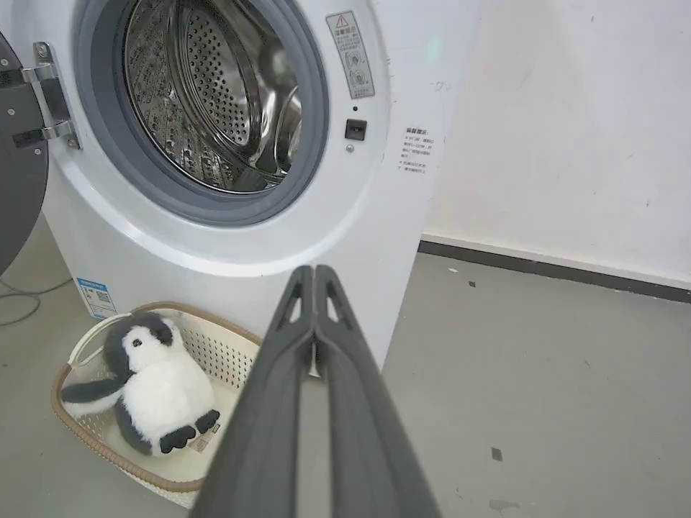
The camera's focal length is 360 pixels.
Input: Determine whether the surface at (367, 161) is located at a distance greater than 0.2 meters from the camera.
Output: yes
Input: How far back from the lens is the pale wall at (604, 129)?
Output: It's 0.801 meters away.
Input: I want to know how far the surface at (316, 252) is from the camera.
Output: 0.490 meters.
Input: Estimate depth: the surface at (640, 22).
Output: Approximately 0.683 meters.
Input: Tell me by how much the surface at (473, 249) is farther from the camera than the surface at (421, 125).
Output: The gap is 0.646 meters.
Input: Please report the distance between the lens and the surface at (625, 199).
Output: That's 0.880 meters.
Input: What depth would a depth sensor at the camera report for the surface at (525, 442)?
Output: It's roughly 0.643 meters from the lens.
